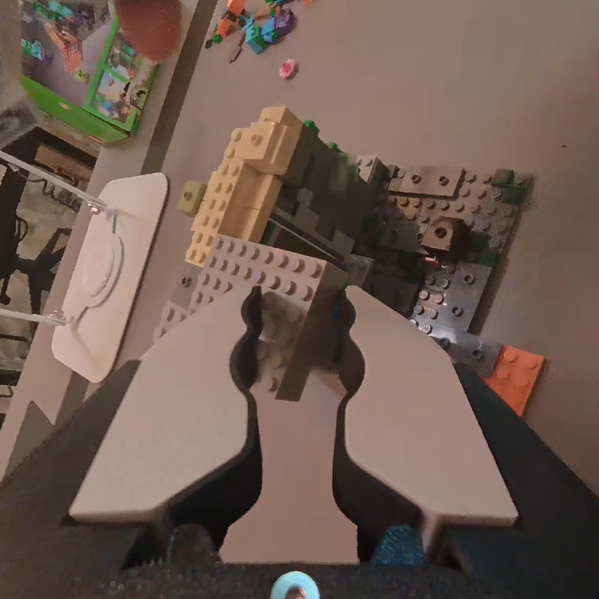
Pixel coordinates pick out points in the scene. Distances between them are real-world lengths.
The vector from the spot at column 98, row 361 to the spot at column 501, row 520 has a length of 42.2cm.
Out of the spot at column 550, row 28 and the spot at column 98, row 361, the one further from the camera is the spot at column 98, row 361.
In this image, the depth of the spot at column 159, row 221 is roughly 41.3cm.
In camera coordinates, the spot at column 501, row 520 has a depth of 6.0cm.
